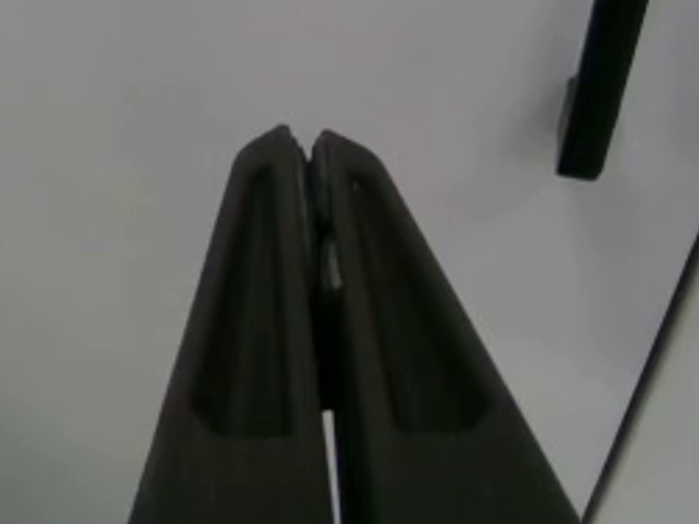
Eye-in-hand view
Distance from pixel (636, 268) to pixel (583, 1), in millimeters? 81 mm.
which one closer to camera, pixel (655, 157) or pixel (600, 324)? Pixel (655, 157).
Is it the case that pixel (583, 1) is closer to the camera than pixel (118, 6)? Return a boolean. True
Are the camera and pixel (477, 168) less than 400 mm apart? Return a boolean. True
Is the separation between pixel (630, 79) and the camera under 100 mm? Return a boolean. False
